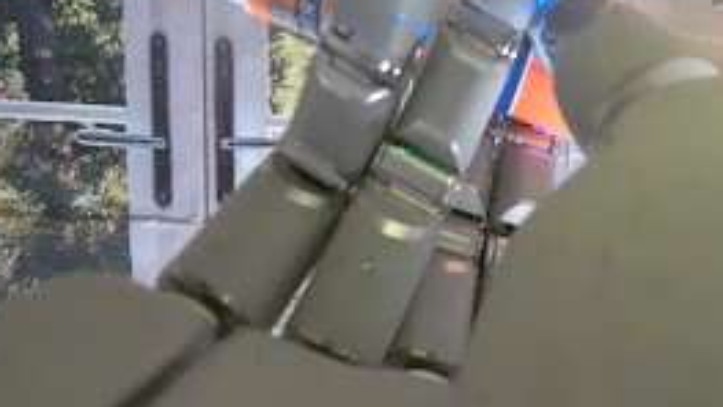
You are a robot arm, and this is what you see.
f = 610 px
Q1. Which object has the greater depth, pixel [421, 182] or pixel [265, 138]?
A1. Pixel [265, 138]

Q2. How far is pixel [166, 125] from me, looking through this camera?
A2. 0.55 m

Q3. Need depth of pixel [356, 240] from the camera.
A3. 0.10 m

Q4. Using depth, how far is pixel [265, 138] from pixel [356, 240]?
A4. 0.47 m

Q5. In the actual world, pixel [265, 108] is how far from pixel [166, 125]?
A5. 0.07 m

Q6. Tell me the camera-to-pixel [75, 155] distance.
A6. 0.55 m

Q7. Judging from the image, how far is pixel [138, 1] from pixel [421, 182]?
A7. 0.49 m

